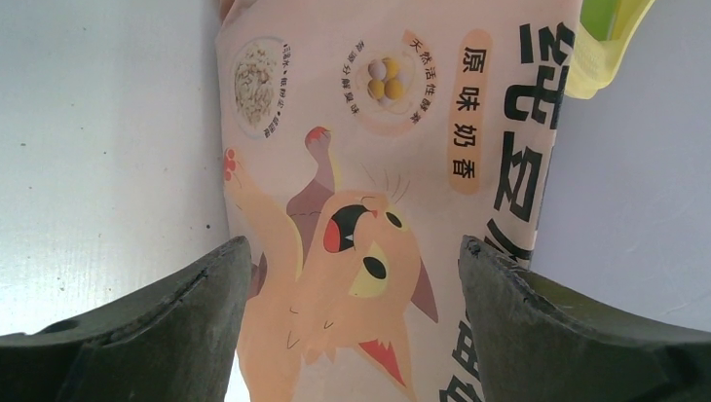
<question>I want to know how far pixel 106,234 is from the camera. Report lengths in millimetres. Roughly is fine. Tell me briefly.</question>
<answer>Approximately 219 mm.</answer>
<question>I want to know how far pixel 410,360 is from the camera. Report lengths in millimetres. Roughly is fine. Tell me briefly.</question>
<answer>Approximately 184 mm.</answer>
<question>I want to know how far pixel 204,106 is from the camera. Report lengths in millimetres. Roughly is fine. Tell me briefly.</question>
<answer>Approximately 244 mm.</answer>
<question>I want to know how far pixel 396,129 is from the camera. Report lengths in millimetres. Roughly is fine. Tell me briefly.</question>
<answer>Approximately 170 mm.</answer>
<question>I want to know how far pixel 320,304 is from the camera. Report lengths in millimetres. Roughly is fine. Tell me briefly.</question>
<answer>Approximately 210 mm.</answer>
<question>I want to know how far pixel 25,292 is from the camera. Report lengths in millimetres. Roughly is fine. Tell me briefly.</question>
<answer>Approximately 198 mm.</answer>
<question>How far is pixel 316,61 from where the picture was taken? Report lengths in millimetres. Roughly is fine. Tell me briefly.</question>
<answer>Looks like 193 mm.</answer>
